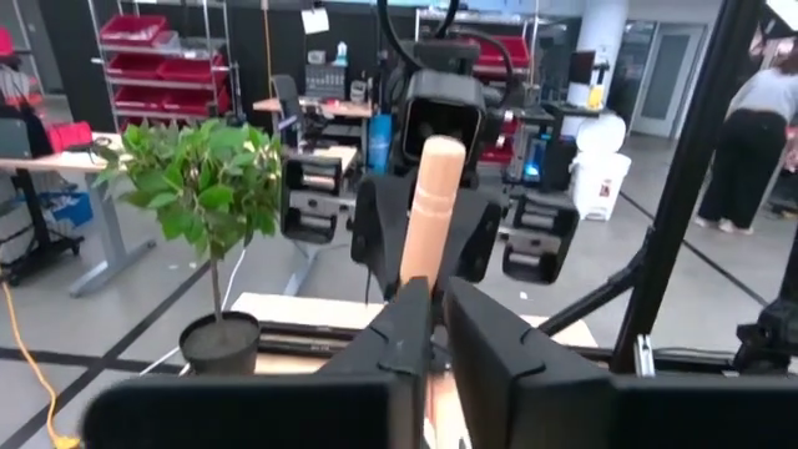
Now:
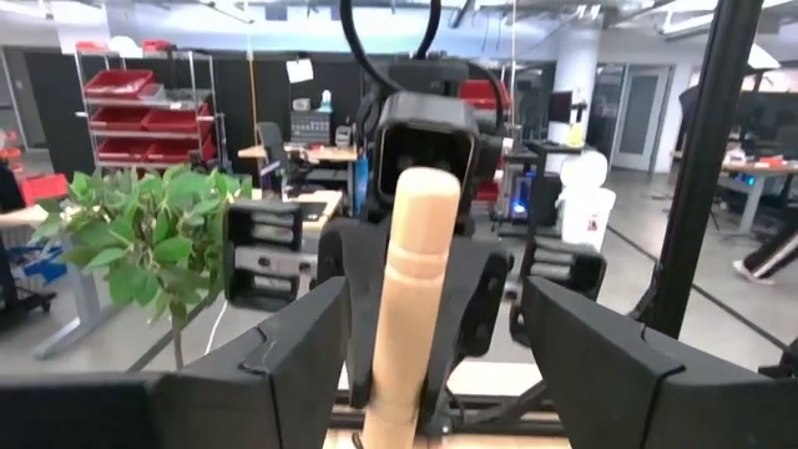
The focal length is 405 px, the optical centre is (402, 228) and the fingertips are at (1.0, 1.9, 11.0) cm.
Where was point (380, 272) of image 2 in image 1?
[406, 210]
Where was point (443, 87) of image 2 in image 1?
[459, 64]
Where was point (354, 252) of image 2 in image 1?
[385, 197]
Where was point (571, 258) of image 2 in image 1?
[555, 211]
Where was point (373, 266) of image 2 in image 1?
[399, 207]
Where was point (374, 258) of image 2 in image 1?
[401, 202]
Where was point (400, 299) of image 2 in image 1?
[422, 226]
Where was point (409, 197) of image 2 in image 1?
[431, 155]
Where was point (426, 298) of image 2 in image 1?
[439, 226]
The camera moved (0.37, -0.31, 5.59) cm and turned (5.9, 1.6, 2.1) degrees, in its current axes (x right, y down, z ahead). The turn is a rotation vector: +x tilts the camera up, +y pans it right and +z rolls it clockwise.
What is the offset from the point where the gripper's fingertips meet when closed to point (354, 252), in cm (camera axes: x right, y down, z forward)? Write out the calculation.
Same point in image 1: (385, 197)
Lens distortion: small
With the camera's turn undone = (385, 197) rotated by (-5.9, -1.6, -2.1) degrees = (373, 240)
Shift in x = 373 - 354 = 19 px
Pixels from centre = 373 - 402 = -29 px
Depth = (focal length * move right - pixels from centre * move ahead) / shift = (405 * 0.37 - (-29) * 5.59) / 19 = (149.85 - (-162.11)) / 19 = 311.96 / 19 = 16.4 cm
Right of the camera = (x - centre x) * depth / focal length = (354 - 402) * 16.4 / 405 = -1.9 cm
Down from the camera = (y - centre y) * depth / focal length = (252 - 228) * 16.4 / 405 = 1.0 cm
From the fingertips = (right, down, depth) - fingertips = (-1.9, 1.0, 16.4) - (1.0, 1.9, 11.0) = (-2.9, -0.9, 5.4) cm
Is that point where the fingertips would close? no
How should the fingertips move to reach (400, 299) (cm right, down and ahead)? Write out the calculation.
Same point in image 1: (422, 226)
Lens distortion: small
With the camera's turn undone = (422, 226) rotated by (-5.9, -1.6, -2.1) degrees = (411, 267)
Shift in y = 267 - 299 = -32 px
Pixels from centre = 267 - 228 = 39 px
Depth = (focal length * move down - pixels from centre * move ahead) / shift = (405 * (-0.31) - 39 * 5.59) / (-32) = (-125.55 - 218.01) / (-32) = -343.56 / (-32) = 10.7 cm
Right of the camera = (x - centre x) * depth / focal length = (400 - 402) * 10.7 / 405 = -0.1 cm
Down from the camera = (y - centre y) * depth / focal length = (299 - 228) * 10.7 / 405 = 1.9 cm
From the fingertips = (right, down, depth) - fingertips = (-0.1, 1.9, 10.7) - (1.0, 1.9, 11.0) = (-1.1, 0.0, -0.3) cm
Is that point where the fingertips would close? yes
